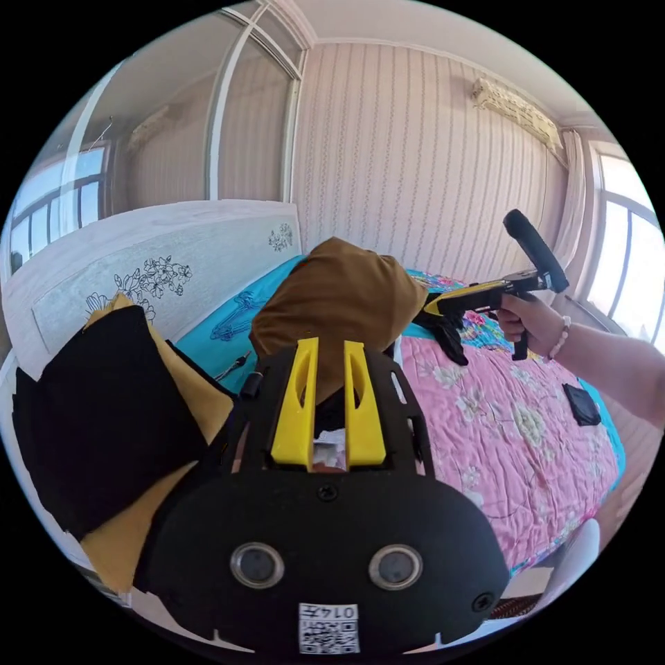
How far from the camera would you say point (457, 454) is? -> About 41.0 cm from the camera.
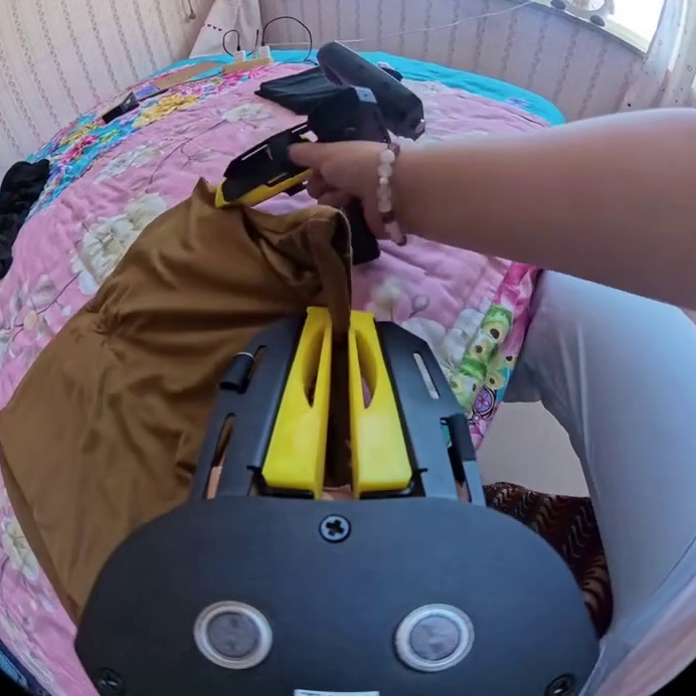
How far from the camera would you say point (106, 182) is? -> About 37.1 cm from the camera.
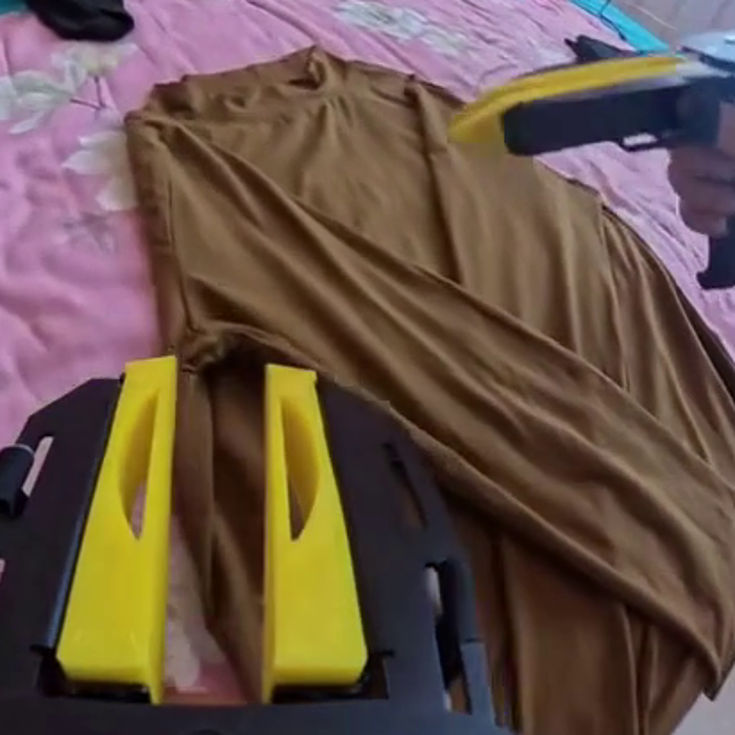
How far from the camera would you say point (464, 258) is? -> About 37.1 cm from the camera.
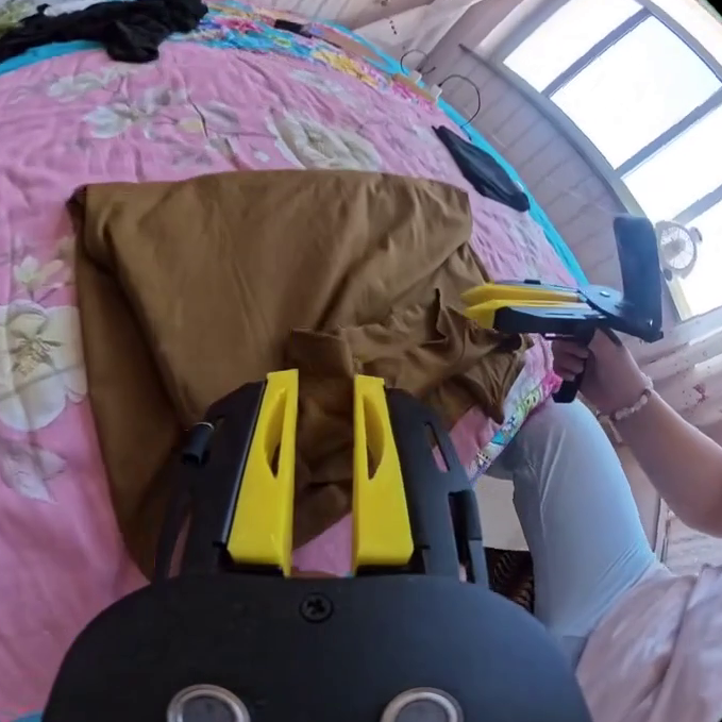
How far from the camera would you say point (122, 354) is? -> About 14.2 cm from the camera.
